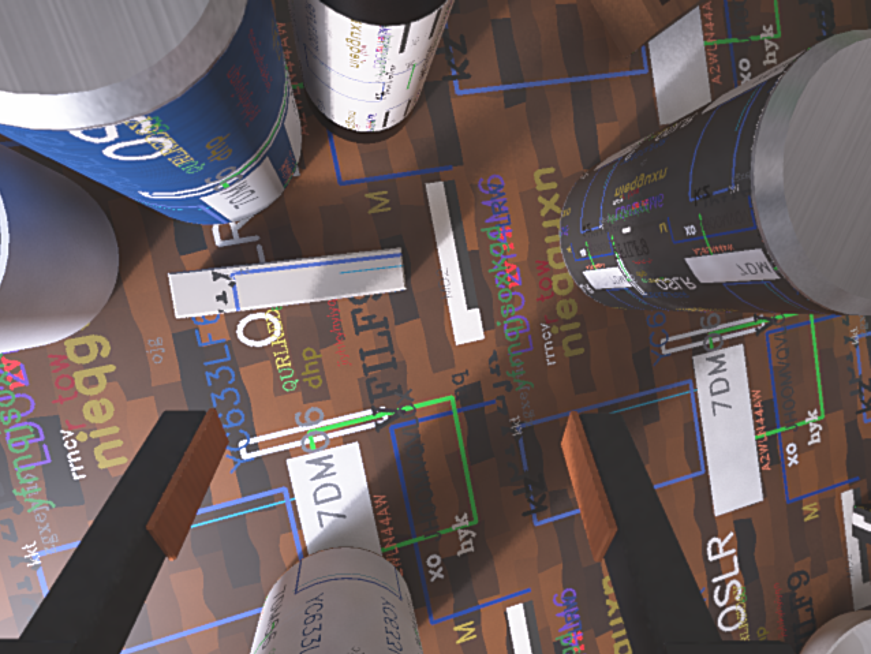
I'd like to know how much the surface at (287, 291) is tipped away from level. roughly 0 deg
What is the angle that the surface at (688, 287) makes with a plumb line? roughly 0 deg
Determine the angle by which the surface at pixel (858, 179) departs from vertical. roughly 90 deg
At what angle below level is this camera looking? roughly 78 deg
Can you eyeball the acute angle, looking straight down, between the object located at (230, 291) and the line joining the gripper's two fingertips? roughly 8 deg
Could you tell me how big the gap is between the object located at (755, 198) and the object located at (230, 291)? roughly 8 centimeters
